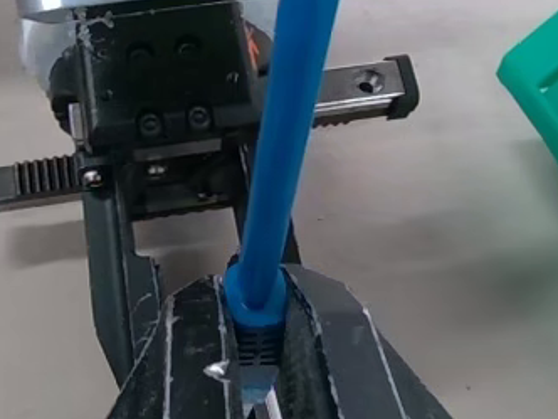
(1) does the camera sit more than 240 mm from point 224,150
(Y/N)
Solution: N
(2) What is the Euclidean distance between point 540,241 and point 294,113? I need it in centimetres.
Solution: 13.6 cm
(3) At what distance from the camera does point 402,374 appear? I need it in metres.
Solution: 0.071 m
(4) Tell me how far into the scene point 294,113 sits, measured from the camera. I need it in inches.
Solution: 2.8 in
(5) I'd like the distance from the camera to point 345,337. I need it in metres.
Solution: 0.075 m
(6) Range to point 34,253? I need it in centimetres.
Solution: 16.9 cm
